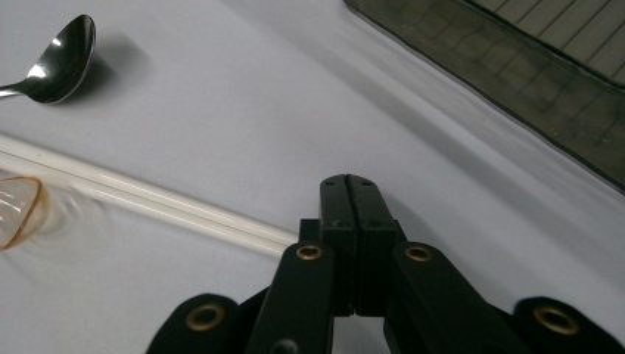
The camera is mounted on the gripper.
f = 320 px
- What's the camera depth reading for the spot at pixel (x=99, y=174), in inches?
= 4.9
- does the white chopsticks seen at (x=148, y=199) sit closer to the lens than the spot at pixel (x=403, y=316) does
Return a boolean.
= false
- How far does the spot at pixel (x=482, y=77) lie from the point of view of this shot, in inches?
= 4.8
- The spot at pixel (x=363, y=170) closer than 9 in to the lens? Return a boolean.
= true
